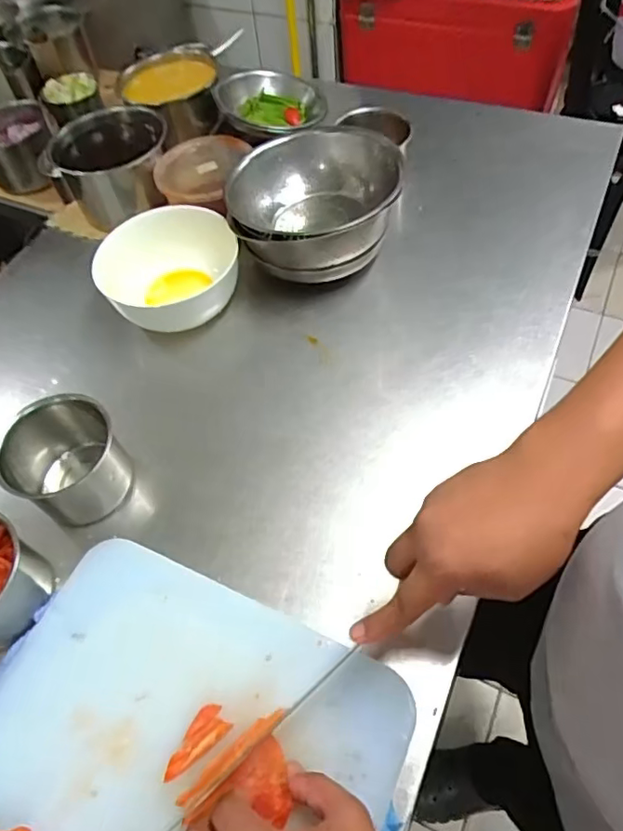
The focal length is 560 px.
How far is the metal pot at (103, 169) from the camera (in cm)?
84.6
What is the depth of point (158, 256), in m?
0.711
